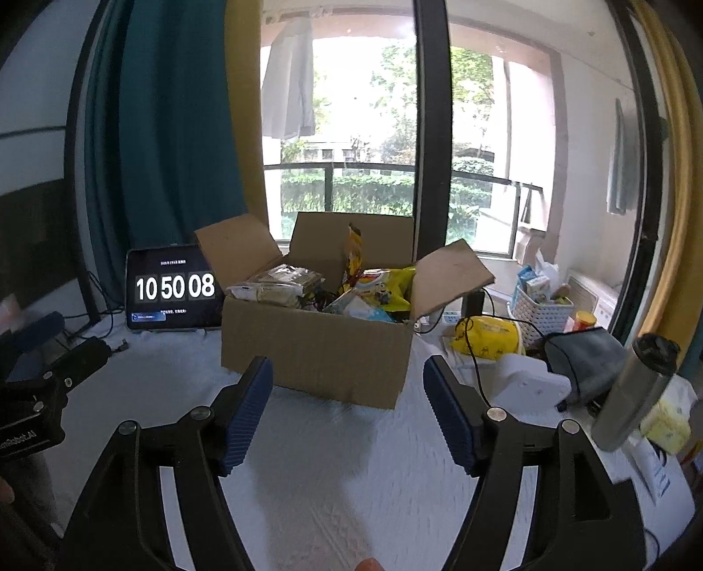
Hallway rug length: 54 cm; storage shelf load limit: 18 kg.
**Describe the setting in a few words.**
A cloth-covered table by a window

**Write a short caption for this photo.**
An open box of packaged goods sits in front of a bright window, with robot grippers in the foreground.

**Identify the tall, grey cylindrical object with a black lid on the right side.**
It is a tumbler or insulated drink bottle.

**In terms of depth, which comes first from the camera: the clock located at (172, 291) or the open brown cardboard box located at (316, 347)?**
the open brown cardboard box

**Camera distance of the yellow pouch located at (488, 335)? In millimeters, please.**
414 mm

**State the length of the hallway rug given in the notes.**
54 cm

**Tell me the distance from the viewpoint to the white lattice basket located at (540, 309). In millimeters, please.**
400 mm

